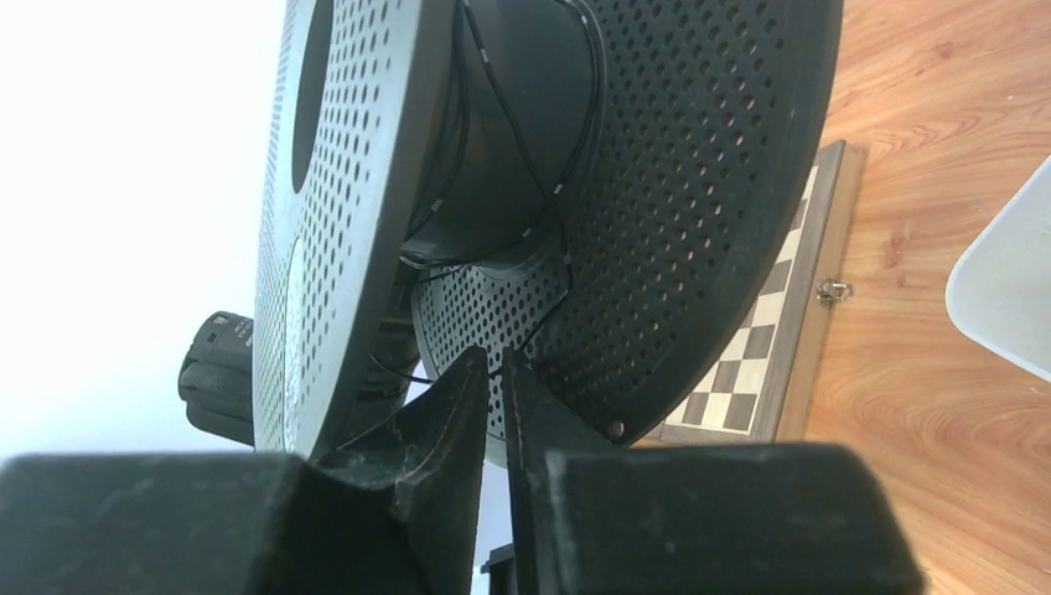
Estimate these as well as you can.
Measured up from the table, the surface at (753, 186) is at 10.4 inches.
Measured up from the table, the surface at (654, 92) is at 11.0 inches.
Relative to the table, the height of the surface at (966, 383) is 0.0 inches.
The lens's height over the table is 12.2 inches.
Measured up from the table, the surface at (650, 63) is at 11.1 inches.
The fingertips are 10.9 inches off the table.
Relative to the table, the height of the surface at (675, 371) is 10.1 inches.
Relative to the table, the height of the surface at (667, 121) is 10.9 inches.
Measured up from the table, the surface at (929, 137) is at 0.0 inches.
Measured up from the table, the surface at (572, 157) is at 11.2 inches.
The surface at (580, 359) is 10.4 inches above the table.
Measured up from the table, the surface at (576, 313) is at 10.6 inches.
